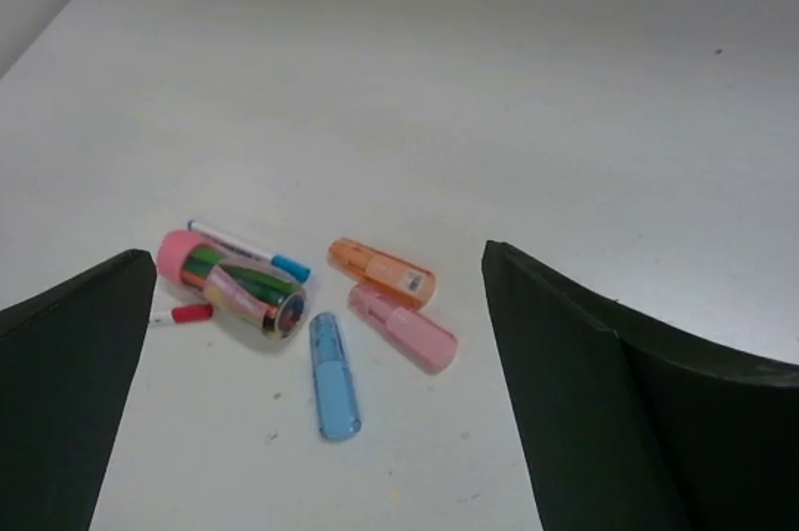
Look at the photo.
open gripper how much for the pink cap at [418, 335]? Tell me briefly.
To grasp the pink cap at [418, 335], the gripper must open about 2.5 cm.
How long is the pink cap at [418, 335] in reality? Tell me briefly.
The longest visible dimension of the pink cap at [418, 335] is 8.5 cm.
